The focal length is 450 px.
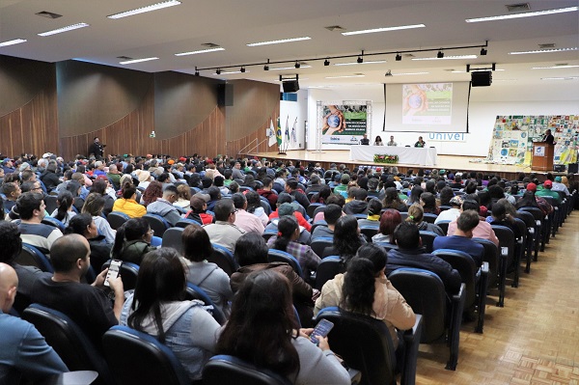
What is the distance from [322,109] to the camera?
2441 cm

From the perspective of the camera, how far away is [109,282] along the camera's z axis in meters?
2.42

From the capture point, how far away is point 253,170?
11.3 meters

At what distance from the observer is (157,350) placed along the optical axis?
5.73 feet

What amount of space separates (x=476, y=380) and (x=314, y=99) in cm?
2276

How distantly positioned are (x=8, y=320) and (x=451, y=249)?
3.31 meters

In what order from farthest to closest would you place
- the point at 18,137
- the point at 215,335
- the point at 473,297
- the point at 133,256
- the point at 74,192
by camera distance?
the point at 18,137, the point at 74,192, the point at 473,297, the point at 133,256, the point at 215,335

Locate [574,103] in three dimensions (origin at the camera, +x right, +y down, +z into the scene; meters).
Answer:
(11.89, -3.70, 18.64)

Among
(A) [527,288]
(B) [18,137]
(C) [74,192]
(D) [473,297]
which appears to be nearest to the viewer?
(D) [473,297]

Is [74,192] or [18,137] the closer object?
[74,192]

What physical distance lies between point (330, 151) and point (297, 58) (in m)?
11.4

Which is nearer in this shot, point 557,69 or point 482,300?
point 482,300

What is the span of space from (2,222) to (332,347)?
2.04m

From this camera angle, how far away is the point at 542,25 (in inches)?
324

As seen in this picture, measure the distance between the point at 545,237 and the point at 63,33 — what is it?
10.1m

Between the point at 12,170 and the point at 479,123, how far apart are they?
61.7ft

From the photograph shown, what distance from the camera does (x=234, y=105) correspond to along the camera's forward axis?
2094cm

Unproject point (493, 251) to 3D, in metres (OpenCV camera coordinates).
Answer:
(1.91, 0.55, 4.18)

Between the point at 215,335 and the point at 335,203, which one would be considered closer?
the point at 215,335

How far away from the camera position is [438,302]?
2.98 metres

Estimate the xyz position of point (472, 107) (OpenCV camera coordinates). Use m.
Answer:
(8.53, -3.96, 20.86)

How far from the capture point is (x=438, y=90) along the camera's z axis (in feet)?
59.6

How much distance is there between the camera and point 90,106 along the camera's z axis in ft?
50.4
